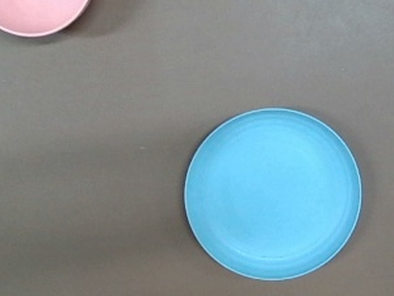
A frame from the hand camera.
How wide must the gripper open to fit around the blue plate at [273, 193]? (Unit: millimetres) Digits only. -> 203
